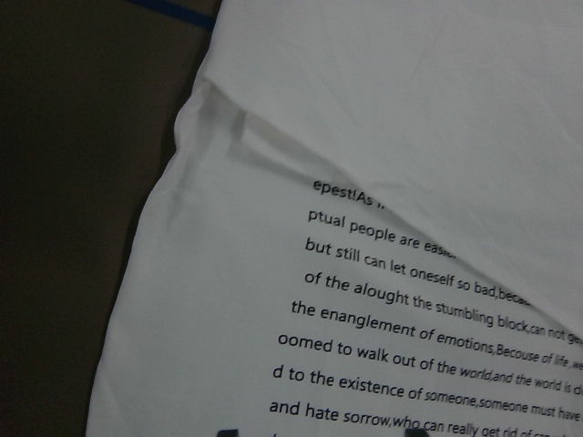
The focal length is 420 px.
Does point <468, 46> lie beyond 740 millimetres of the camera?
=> nope
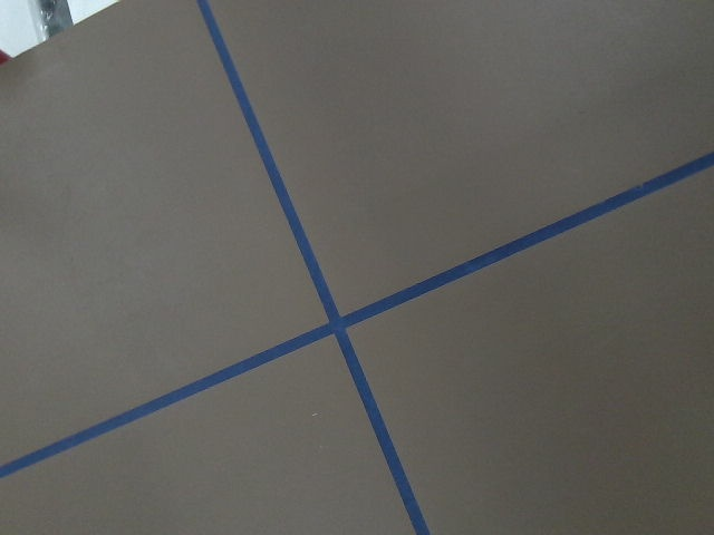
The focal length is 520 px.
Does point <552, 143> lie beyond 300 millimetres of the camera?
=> yep
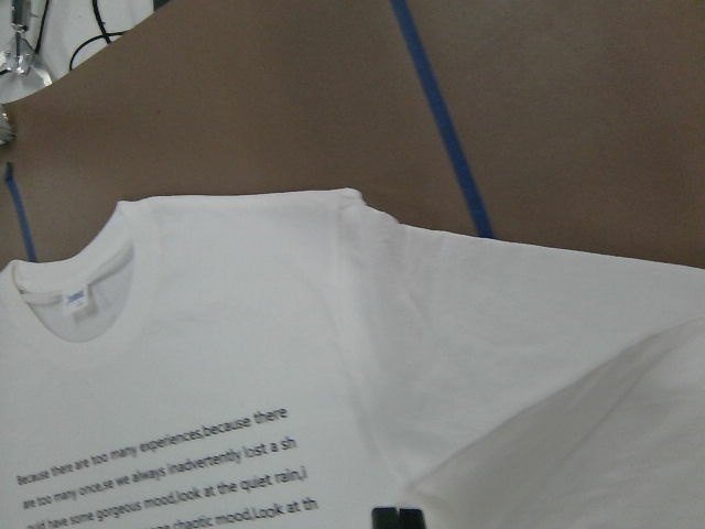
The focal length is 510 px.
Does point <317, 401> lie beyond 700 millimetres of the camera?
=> nope
